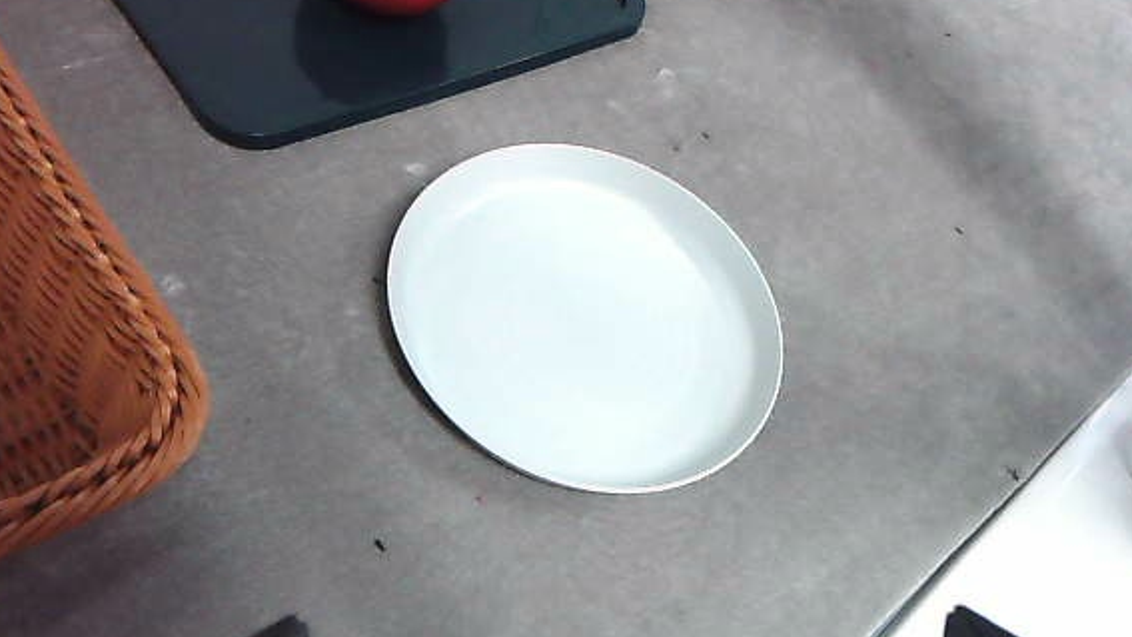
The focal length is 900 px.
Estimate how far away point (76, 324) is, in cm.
30.7
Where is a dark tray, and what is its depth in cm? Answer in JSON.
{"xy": [276, 62], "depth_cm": 43.0}
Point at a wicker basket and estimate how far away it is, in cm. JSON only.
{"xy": [88, 376], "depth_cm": 31.2}
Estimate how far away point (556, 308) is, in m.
0.42
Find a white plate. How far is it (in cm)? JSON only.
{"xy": [585, 318], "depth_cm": 42.6}
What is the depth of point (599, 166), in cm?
45.9
